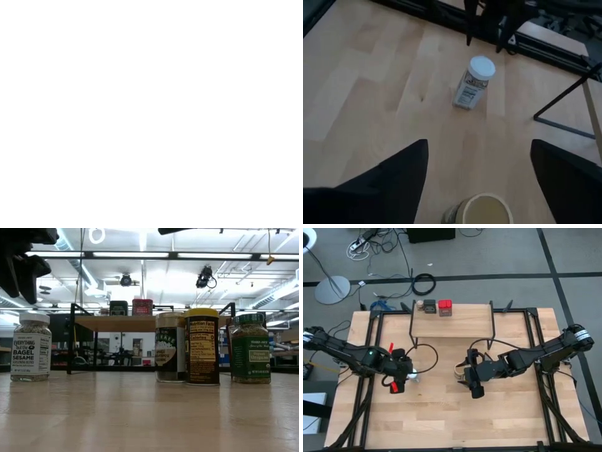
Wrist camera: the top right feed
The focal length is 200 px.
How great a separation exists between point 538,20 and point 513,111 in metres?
2.32

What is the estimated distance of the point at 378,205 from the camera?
2.20 inches

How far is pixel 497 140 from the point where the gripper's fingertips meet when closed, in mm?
297

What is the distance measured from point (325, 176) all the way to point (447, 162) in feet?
0.59

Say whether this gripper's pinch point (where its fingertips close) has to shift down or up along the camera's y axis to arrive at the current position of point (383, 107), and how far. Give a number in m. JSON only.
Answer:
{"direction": "up", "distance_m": 0.026}

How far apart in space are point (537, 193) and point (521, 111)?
178 millimetres

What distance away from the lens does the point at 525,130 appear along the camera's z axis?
42.7 centimetres

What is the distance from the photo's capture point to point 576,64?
594 mm

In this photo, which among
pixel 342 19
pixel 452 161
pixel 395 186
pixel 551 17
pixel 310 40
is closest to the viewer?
pixel 395 186

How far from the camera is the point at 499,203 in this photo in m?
0.22

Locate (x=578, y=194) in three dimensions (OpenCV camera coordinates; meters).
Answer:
(0.044, 0.028, 0.067)

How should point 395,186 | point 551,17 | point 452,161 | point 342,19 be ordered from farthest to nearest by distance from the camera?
point 551,17 → point 342,19 → point 452,161 → point 395,186

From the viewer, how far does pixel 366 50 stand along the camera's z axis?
418 millimetres

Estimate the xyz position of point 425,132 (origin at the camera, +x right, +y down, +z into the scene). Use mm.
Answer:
(-46, 36, 361)

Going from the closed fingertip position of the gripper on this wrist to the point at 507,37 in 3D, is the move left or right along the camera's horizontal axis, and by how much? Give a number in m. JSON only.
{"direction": "right", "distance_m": 0.069}

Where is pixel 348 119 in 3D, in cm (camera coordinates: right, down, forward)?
(-16.9, 1.2, 33.5)

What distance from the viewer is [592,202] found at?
6.1 cm

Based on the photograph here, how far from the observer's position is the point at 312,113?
1.062ft

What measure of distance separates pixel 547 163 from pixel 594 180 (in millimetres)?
26

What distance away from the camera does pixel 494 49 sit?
1.783ft

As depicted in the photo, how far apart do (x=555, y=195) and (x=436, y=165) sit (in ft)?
0.88

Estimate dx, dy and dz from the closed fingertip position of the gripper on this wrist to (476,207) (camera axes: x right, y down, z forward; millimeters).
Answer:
(11, 82, 103)

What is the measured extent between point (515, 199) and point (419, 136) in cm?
19.7

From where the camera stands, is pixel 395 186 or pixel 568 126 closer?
pixel 395 186

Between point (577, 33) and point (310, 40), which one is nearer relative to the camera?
point (310, 40)

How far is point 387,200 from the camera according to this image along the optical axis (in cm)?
6.2
